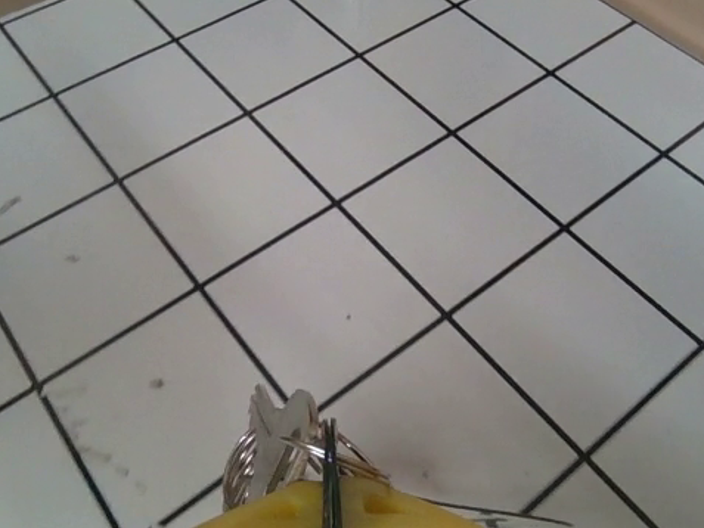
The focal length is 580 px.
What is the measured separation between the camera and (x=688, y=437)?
0.298 m

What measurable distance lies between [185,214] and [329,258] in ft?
0.312

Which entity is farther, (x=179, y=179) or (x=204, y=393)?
(x=179, y=179)

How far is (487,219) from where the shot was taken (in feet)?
1.207

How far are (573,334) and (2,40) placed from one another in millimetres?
458

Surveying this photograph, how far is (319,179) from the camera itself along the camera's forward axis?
1.242 ft

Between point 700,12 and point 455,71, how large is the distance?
7.84 inches

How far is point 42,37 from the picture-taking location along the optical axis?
444mm

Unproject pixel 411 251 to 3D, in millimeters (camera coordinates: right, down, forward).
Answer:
(35, -7, 352)

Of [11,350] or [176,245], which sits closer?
[11,350]

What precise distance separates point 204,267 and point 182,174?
75 mm

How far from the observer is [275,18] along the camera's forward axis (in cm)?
46.7

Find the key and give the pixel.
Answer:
[279, 422]

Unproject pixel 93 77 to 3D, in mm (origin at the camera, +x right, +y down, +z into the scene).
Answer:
(-190, -137, 423)

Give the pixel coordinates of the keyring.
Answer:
[356, 457]

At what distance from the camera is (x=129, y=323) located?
0.316m

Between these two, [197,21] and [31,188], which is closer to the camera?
[31,188]

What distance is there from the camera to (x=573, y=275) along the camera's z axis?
34.8 centimetres

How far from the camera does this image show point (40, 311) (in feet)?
1.039
